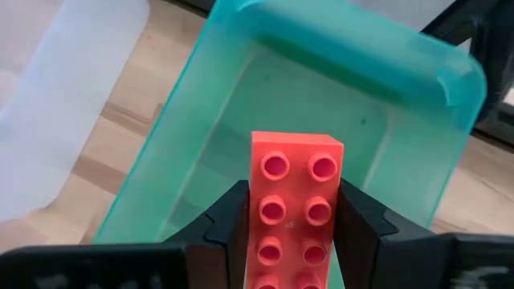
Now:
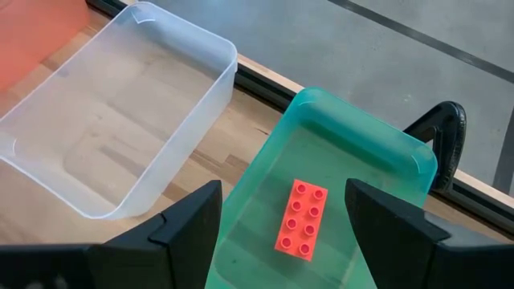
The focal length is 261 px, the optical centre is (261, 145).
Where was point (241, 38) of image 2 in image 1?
out of view
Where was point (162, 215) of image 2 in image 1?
on the gripper
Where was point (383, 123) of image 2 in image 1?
[388, 21]
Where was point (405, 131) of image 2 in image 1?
[424, 30]
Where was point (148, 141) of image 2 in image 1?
[38, 99]
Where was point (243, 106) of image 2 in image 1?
[171, 24]
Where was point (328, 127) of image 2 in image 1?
[299, 41]
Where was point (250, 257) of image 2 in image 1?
hidden
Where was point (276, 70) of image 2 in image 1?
out of view
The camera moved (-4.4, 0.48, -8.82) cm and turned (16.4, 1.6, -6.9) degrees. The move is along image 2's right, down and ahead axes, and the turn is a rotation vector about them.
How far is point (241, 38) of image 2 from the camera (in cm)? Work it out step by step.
In image 1: out of view, so can't triangulate
Depth by eye ~ 142.5 cm
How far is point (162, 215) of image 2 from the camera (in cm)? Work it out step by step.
In image 1: it moves with the camera, so can't triangulate
Depth by eye ~ 7.4 cm
